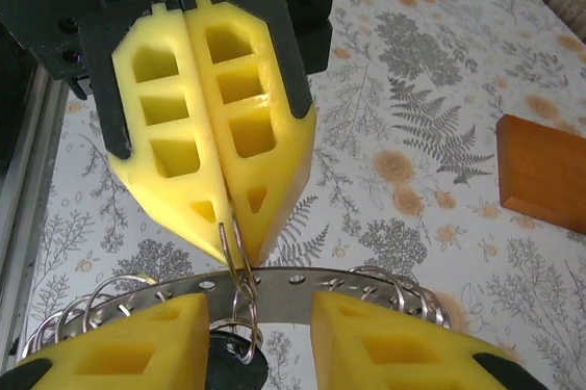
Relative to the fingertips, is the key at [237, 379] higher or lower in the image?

lower

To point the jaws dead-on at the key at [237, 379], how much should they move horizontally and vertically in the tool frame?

left: 6 mm; down: 33 mm

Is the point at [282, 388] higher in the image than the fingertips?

no

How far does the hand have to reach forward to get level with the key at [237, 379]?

7 mm

